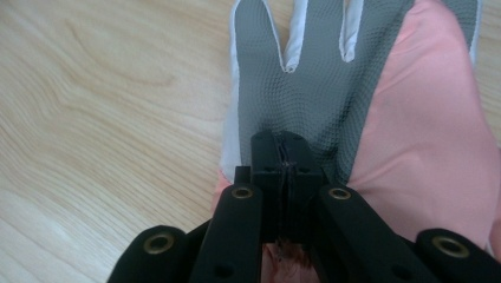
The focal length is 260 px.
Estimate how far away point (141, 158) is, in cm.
13.5
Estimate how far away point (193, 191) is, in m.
0.126
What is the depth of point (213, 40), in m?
0.162
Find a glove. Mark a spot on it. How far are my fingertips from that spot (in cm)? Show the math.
Where the fingertips would meet: pixel (270, 156), depth ~ 11.2 cm
Glove: pixel (368, 87), depth ~ 12.7 cm
Ahead = object depth - fingertip depth = 12.7 - 11.2 = 1.5 cm
Right of the fingertips ~ 5.0 cm
Down from the fingertips ~ -3.3 cm
Distance = sqrt(ahead**2 + right**2 + down**2) = sqrt(1.5**2 + 5.0**2 + (-3.3)**2) = 6.2 cm
